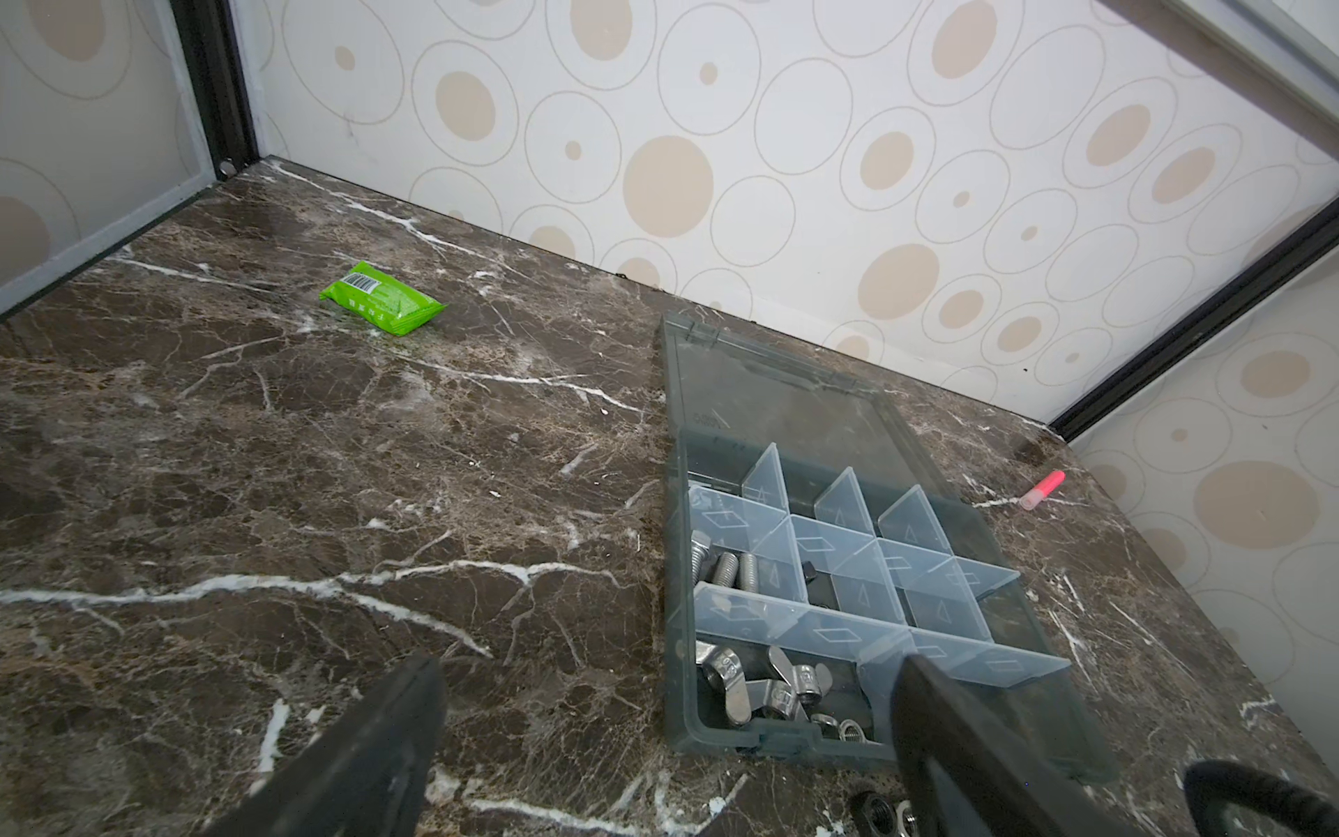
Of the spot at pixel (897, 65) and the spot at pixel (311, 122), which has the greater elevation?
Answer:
The spot at pixel (897, 65).
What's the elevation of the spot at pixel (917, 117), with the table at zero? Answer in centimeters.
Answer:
25.3 centimetres.
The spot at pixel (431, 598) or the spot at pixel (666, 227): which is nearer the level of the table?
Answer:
The spot at pixel (431, 598).
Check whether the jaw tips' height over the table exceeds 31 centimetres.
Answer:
Nope.
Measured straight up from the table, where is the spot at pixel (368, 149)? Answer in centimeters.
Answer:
2.1 centimetres.
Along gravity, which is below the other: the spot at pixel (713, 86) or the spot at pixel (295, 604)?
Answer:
The spot at pixel (295, 604).
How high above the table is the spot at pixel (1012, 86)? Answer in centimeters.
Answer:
31.0 centimetres.
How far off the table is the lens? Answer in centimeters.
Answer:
28.1 centimetres.
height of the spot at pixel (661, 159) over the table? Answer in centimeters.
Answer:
11.9 centimetres.
